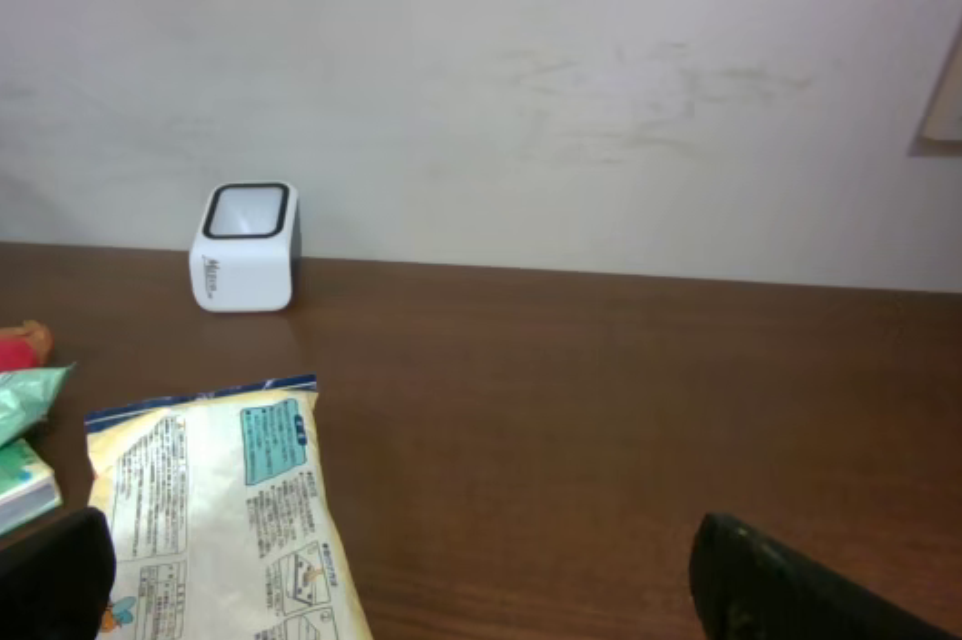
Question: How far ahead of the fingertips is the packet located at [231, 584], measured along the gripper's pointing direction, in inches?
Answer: Close to 4.4 inches.

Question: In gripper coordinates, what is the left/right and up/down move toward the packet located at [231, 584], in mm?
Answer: Move 73 millimetres to the left and 136 millimetres down.

